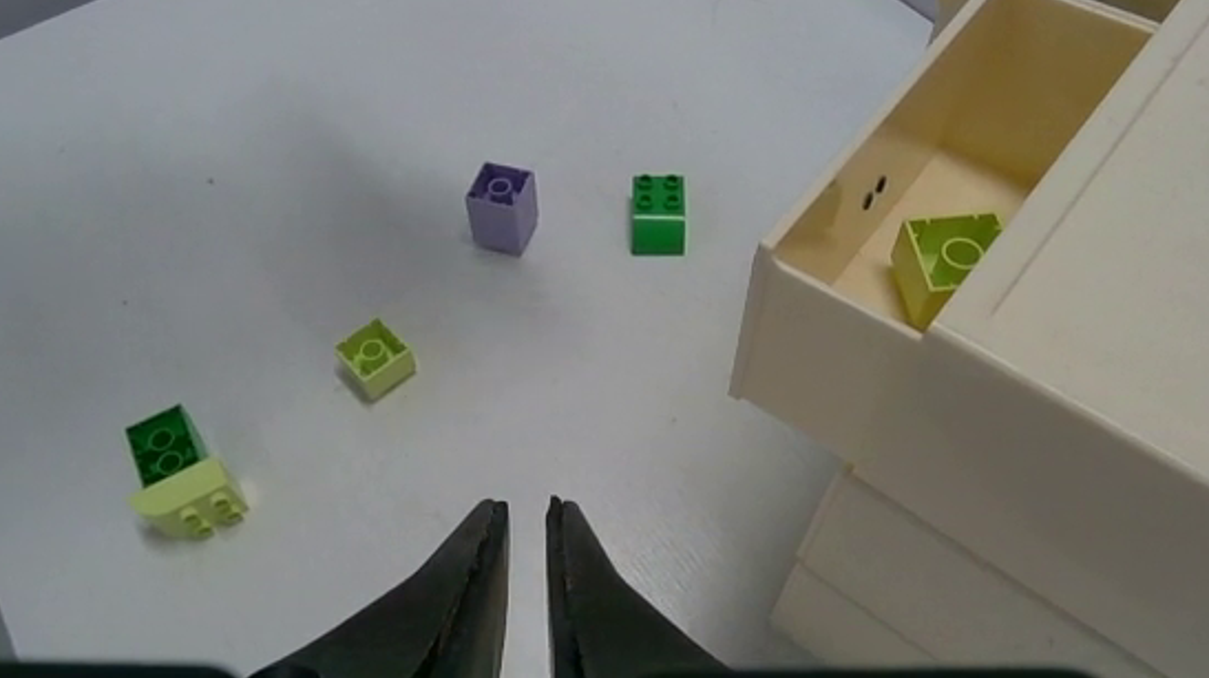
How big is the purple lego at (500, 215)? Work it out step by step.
True size ~ 4.8 cm
Opposite edges: (494, 248), (510, 168)
Size in the image = sqrt((510 - 494)**2 + (248 - 168)**2) = 82 px
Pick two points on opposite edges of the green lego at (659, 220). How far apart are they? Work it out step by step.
True size ~ 4.8 cm
Opposite edges: (659, 177), (659, 255)
Size in the image = 255 - 177 = 78 px
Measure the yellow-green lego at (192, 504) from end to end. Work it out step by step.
True size ~ 4.5 cm
Opposite edges: (150, 524), (234, 485)
Size in the image = sqrt((234 - 150)**2 + (524 - 485)**2) = 93 px
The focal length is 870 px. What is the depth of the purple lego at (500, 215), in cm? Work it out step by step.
Depth = focal length * true size / size in the image = 870 * 4.8 / 82 = 50.9 cm
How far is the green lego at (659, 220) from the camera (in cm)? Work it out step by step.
Depth = focal length * true size / size in the image = 870 * 4.8 / 78 = 53.5 cm
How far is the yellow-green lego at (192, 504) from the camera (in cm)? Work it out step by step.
Depth = focal length * true size / size in the image = 870 * 4.5 / 93 = 42.1 cm
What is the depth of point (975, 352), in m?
0.201
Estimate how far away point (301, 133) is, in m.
0.599
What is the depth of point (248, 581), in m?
0.438
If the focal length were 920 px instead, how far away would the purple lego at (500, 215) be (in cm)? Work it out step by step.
Depth = focal length * true size / size in the image = 920 * 4.8 / 82 = 53.9 cm
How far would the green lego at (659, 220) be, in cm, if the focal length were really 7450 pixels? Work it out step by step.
Depth = focal length * true size / size in the image = 7450 * 4.8 / 78 = 458.5 cm
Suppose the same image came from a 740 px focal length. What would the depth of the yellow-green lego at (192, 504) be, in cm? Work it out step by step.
Depth = focal length * true size / size in the image = 740 * 4.5 / 93 = 35.8 cm
